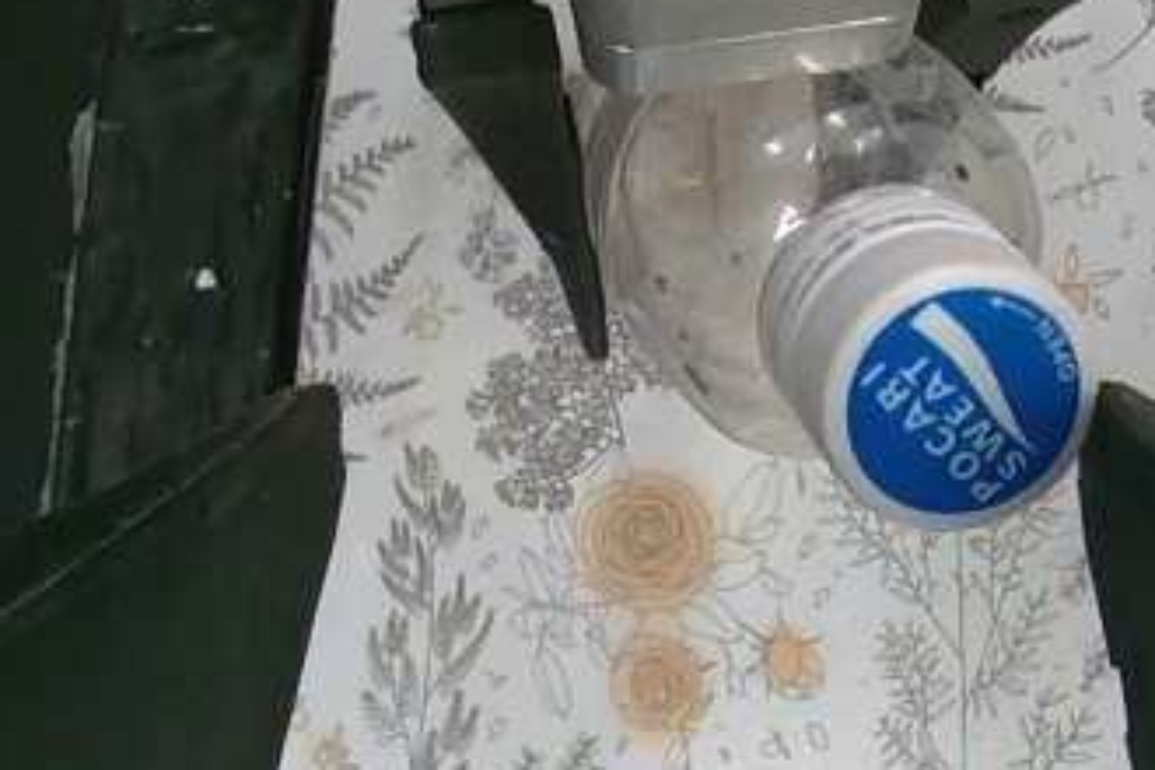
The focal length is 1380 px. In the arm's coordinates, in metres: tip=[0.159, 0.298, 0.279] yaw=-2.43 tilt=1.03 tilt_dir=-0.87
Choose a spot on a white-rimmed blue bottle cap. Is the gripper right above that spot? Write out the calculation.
White-rimmed blue bottle cap: at (922, 351)
Where the gripper would land: (704, 428)
Gap right in the picture: about 0.021 m
Gap up in the picture: about 0.007 m
Picture right, in the arm's axes = (cos(yaw), sin(yaw)) = (cos(-2.43), sin(-2.43)) = (-0.757, -0.653)
Picture up, in the arm's axes = (-sin(yaw), cos(yaw)) = (0.653, -0.757)
Move = gap right * picture right + gap up * picture up = 0.021 * (-0.757, -0.653) + 0.007 * (0.653, -0.757) = (-0.011, -0.019) m
Target = tip + move = (0.159, 0.298) + (-0.011, -0.019) = (0.148, 0.279) m
Distance to move = sqrt((-0.011)^2 + (-0.019)^2) = 0.022 m
Lined up (within 0.02 m)? 0.022 >= 0.02, so no
